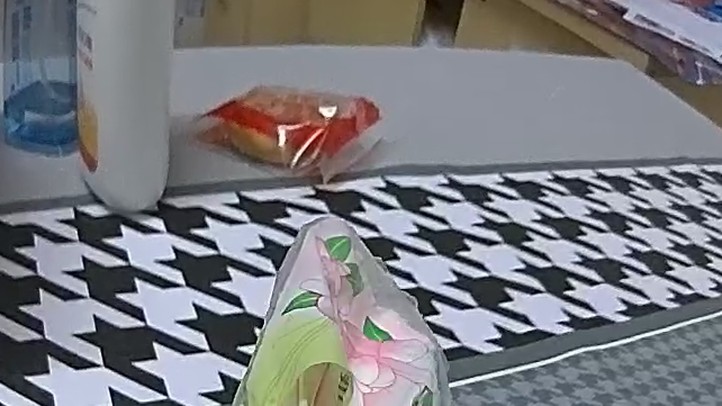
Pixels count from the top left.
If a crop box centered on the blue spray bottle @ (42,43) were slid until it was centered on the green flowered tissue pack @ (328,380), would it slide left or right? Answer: right
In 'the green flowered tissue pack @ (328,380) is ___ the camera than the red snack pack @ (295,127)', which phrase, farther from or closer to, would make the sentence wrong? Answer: farther from
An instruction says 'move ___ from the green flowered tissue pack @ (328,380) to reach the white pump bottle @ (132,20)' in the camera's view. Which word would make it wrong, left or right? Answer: right
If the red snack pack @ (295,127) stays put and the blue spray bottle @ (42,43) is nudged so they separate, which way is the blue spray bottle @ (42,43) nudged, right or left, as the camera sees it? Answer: left
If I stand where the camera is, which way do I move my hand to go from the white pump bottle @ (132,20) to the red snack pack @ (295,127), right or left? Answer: right
